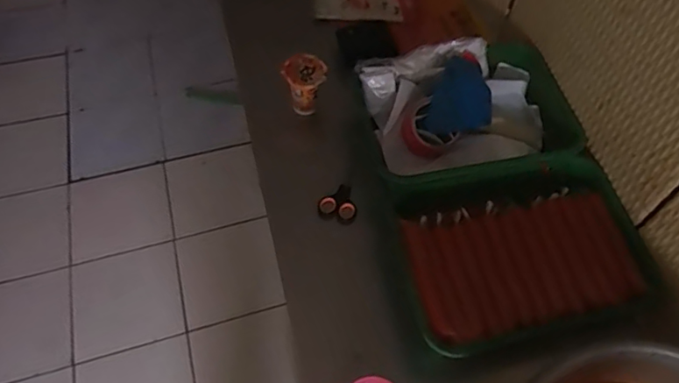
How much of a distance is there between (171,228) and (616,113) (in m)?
1.472

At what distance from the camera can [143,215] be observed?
1.947 metres

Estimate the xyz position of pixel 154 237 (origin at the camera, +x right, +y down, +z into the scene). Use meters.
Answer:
(-0.597, 0.149, 1.871)

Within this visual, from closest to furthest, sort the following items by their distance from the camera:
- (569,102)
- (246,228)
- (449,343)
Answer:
(449,343)
(569,102)
(246,228)

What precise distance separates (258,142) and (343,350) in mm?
406

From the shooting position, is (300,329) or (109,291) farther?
(109,291)

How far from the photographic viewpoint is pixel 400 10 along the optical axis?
116.2 cm

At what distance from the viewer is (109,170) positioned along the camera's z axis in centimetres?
206.5

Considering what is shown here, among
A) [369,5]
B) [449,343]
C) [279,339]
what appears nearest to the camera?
[449,343]

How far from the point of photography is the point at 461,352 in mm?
704

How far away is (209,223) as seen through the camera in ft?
6.090

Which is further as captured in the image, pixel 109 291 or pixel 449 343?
pixel 109 291

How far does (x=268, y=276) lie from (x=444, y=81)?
99.7 centimetres

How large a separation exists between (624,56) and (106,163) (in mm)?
1809

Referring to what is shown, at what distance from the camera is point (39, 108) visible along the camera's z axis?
2293 millimetres

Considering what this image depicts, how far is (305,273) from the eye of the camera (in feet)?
3.315

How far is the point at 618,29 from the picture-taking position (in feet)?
2.527

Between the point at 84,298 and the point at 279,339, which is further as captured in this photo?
the point at 84,298

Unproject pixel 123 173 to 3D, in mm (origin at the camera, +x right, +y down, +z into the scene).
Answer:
(-768, -68, 2055)

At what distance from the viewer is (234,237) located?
5.936ft

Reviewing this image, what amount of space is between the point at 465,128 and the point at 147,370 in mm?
1215

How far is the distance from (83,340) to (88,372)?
13.3cm

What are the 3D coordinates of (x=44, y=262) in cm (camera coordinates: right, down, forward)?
(-94.8, 22.7, 188.8)
